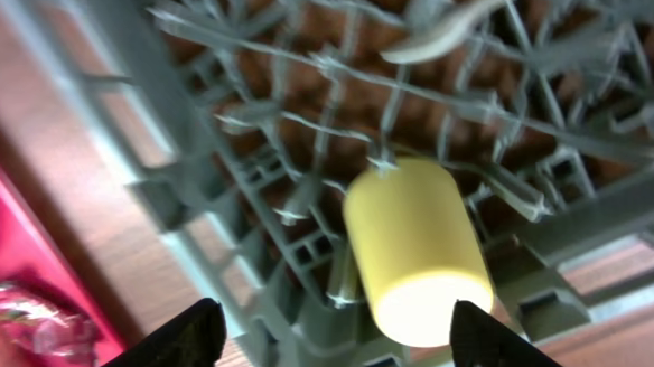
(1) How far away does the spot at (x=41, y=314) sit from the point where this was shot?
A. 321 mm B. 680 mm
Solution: A.
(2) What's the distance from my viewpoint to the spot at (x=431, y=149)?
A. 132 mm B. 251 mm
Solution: B.
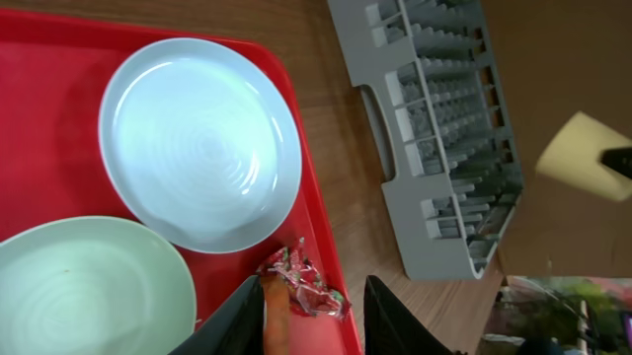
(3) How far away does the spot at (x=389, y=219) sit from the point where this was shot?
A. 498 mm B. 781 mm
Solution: A.
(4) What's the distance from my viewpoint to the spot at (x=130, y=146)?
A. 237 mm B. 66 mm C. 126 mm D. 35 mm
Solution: A.
